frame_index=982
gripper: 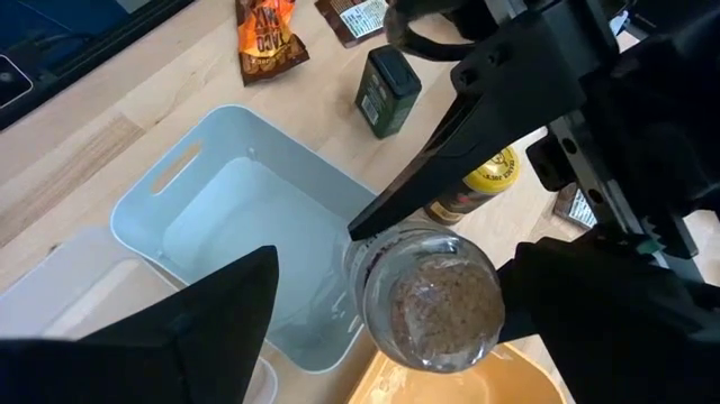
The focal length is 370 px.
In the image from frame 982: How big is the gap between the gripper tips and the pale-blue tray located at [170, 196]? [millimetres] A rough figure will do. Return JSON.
{"result_mm": 261}
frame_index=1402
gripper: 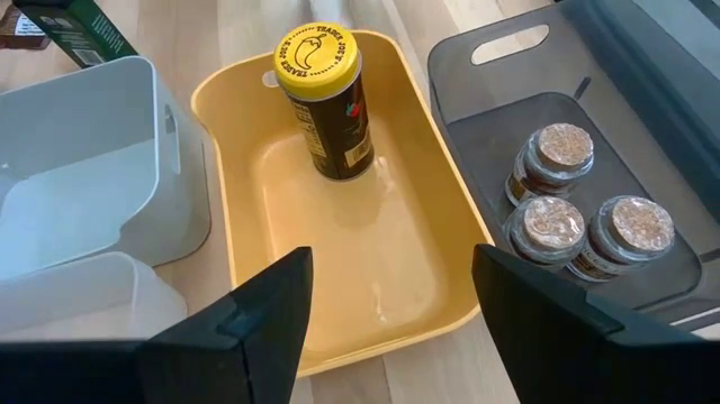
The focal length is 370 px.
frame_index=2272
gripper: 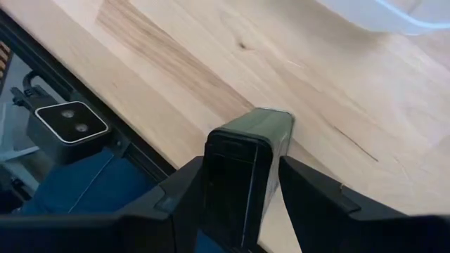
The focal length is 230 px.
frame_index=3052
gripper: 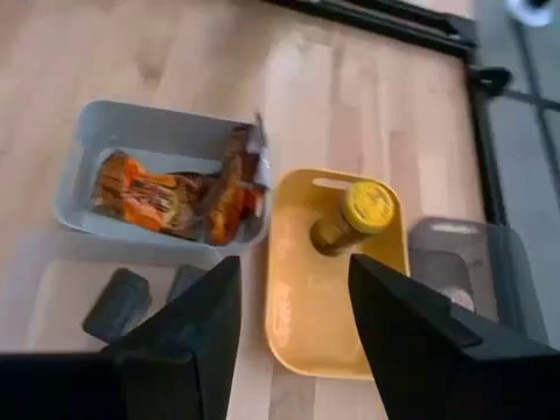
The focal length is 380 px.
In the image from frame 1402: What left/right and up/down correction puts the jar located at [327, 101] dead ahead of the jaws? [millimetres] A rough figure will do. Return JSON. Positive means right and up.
{"right_mm": -29, "up_mm": 37}
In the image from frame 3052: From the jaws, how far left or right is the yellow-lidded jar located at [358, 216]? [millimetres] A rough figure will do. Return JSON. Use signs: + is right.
{"right_mm": 84}
